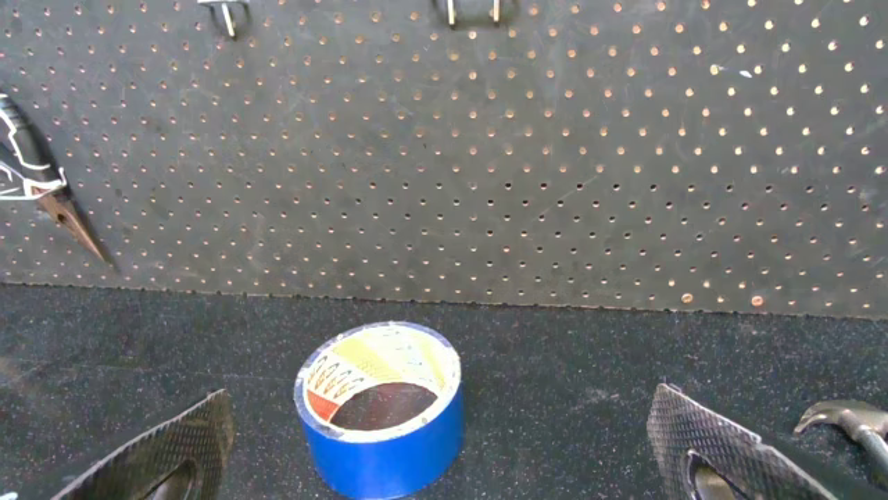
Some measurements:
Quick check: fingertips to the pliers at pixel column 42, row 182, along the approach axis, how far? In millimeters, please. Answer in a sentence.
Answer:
In the gripper's forward direction, the gap from the tips to the pliers at pixel column 42, row 182 measures 282 mm.
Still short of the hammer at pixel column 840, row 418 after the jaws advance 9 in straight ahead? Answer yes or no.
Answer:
no
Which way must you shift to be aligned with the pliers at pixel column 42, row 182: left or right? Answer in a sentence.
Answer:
Measured against the claw, the pliers at pixel column 42, row 182 lies left.
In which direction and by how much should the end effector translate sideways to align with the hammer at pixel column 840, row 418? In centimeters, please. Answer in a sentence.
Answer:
To line the gripper up with the hammer at pixel column 840, row 418, it needs to move 22.3 cm right.
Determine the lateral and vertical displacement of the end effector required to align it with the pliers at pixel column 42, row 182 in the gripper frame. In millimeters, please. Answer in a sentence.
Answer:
In the gripper's own frame, pointing the fingers straight at the pliers at pixel column 42, row 182 calls for a shift of 340 mm left and 52 mm down.
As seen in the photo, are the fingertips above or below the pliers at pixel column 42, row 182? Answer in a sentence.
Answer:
The fingertips appear below the pliers at pixel column 42, row 182 in the photo.
